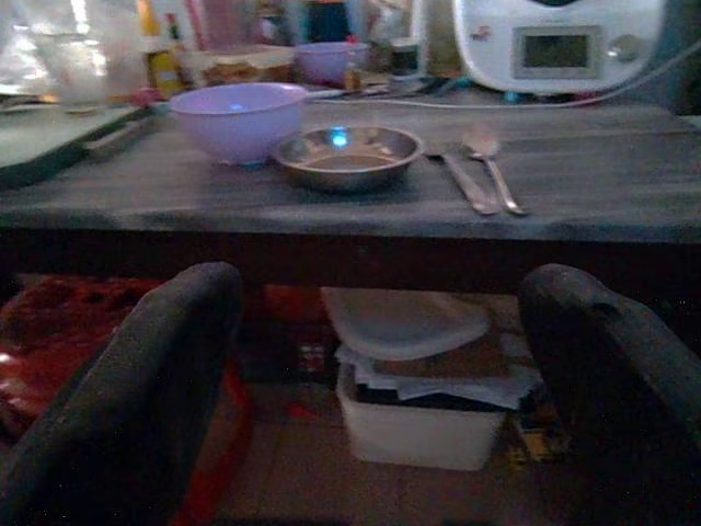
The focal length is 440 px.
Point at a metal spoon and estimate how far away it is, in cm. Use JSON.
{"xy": [483, 147], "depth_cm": 46.2}
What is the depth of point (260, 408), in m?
1.01
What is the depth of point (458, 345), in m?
0.83
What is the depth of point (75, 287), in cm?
67.8
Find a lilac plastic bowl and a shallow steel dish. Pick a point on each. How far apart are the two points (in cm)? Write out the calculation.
Lilac plastic bowl: at (322, 60), depth ≈ 75.6 cm
Shallow steel dish: at (346, 159), depth ≈ 45.8 cm
Gap across the image ≈ 24.3 cm
Depth gap = 75.6 − 45.8 = 29.8 cm
Straight-line distance = √(gap across the image² + depth gap²) = √(24.3² + 29.8²) = 38.5 cm
